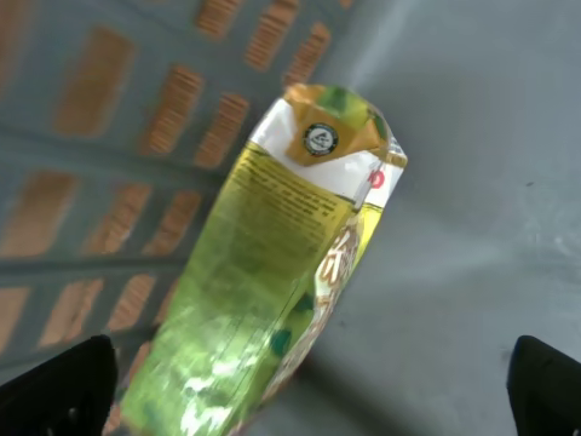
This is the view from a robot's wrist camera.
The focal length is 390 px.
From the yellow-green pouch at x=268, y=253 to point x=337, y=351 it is 6.7 cm.
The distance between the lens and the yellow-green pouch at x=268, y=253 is 12.3 cm.
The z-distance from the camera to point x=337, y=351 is 16.5 cm.
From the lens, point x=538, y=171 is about 13.2 cm away.
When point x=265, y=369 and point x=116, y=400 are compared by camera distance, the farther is point x=116, y=400.
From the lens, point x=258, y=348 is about 12.3 cm away.
